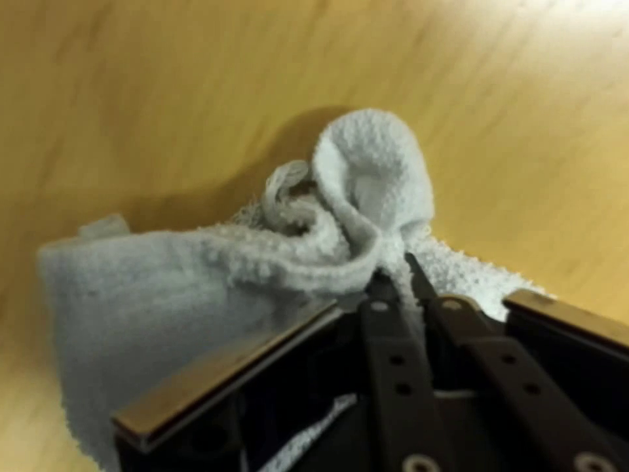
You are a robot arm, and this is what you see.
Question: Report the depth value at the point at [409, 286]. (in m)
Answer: Approximately 0.144 meters.

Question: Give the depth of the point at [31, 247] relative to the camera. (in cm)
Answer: Depth: 17.4 centimeters.

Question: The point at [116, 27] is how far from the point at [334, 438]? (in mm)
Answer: 131 millimeters

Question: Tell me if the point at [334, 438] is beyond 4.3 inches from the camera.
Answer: No.

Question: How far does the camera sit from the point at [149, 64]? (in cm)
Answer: Estimated at 14.9 centimeters.

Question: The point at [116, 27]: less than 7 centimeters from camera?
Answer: No.

